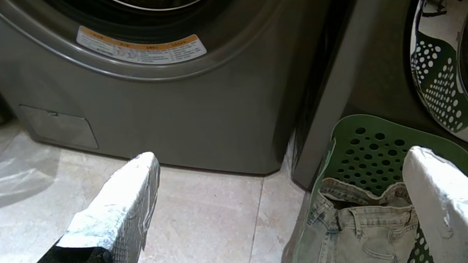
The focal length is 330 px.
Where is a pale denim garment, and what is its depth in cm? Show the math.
Pixel: (370, 222)
Edges: (321, 242), (407, 260)
Apparent span = √((407 - 321)² + (260 - 242)²) = 88 px
True span ≈ 18.3 cm
Distance from the camera = focal length · true span / apparent span = 330 · 18.3 / 88 = 68.6 cm
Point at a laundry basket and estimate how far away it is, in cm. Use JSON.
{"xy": [372, 142], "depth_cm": 67.0}
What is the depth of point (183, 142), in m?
0.80
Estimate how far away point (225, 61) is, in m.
0.61
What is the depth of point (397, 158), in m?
0.68
